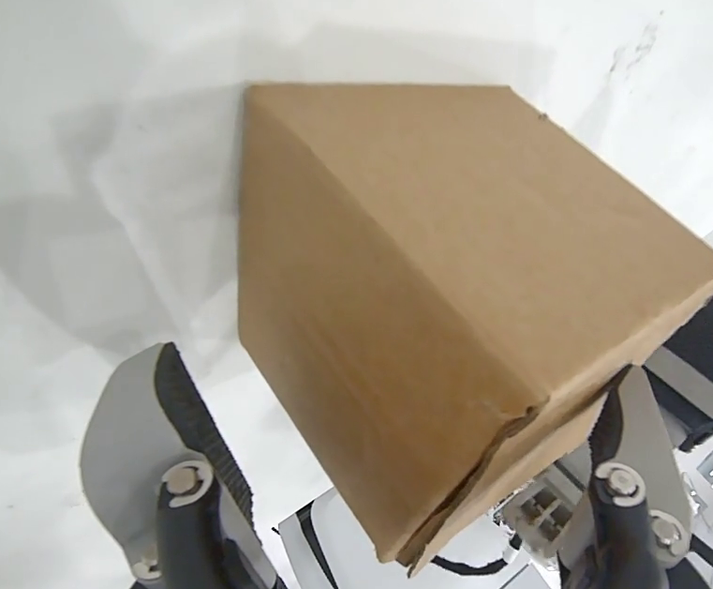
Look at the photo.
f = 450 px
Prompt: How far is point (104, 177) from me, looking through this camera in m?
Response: 0.091 metres

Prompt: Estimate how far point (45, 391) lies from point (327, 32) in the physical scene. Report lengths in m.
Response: 0.105 metres

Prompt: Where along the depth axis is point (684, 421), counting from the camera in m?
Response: 0.158 metres

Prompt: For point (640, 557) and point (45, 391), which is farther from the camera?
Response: point (45, 391)

